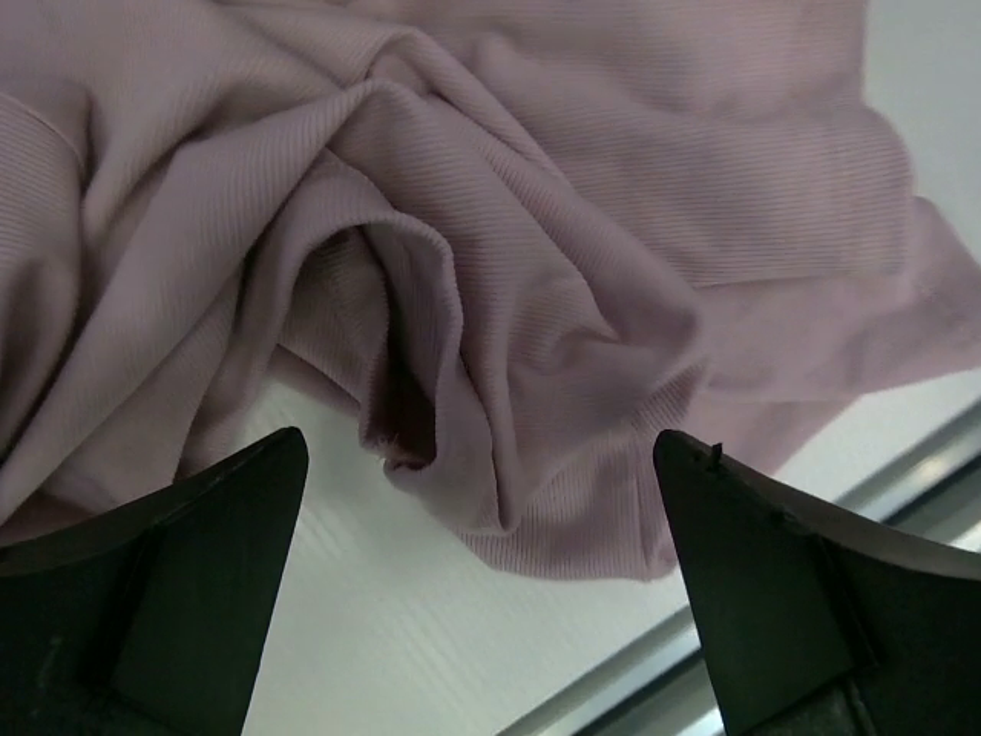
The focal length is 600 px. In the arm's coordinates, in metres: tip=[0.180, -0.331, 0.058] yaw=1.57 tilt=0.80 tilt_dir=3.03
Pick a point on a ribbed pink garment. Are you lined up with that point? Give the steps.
Ribbed pink garment: pixel (540, 233)
Going straight down, the gripper lands at: (485, 451)
Offset right in the picture ≈ 0.013 m
Offset up in the picture ≈ 0.054 m
Picture right, in the arm's axes = (cos(yaw), sin(yaw)) = (cos(1.57), sin(1.57)) = (0.001, 1.000)
Picture up, in the arm's axes = (-sin(yaw), cos(yaw)) = (-1.000, 0.001)
Move = offset right · picture right + offset up · picture up = 0.013 · (0.001, 1.000) + 0.054 · (-1.000, 0.001) = (-0.054, 0.013) m
Target = tip + move = (0.180, -0.331) + (-0.054, 0.013) = (0.126, -0.318) m
Distance to move = √((-0.054)² + 0.013²) = 0.056 m
Lined up (within 0.02 m)? 0.056 ≥ 0.02, so no
